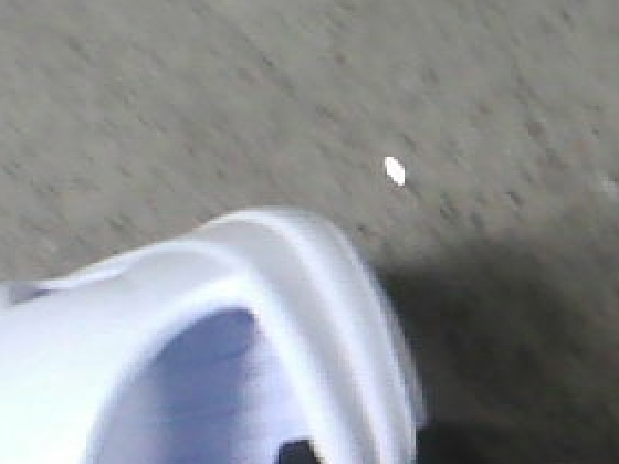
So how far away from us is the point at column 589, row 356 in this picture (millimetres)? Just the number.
216
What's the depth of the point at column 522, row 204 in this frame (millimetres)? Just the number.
241
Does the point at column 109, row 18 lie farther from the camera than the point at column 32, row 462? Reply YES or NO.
YES
